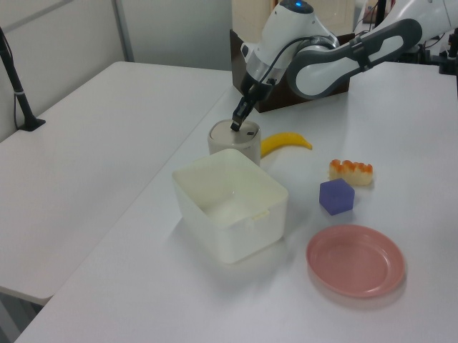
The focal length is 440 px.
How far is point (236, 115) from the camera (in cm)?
105.1
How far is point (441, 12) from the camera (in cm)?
79.2
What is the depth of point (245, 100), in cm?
104.2
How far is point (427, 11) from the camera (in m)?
0.795
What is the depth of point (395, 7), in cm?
82.3
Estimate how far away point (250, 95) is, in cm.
102.9
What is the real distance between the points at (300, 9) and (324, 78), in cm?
15.6
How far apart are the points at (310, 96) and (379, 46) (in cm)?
16.0
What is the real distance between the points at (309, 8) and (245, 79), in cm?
21.5
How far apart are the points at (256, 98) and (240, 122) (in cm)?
8.2
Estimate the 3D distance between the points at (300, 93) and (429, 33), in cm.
26.2
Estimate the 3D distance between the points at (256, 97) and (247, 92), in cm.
2.5
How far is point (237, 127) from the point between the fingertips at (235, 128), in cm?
1.7
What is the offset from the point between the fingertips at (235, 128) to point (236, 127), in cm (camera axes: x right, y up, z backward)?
0.3, 0.0, 2.1
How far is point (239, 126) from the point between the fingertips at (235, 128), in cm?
2.2
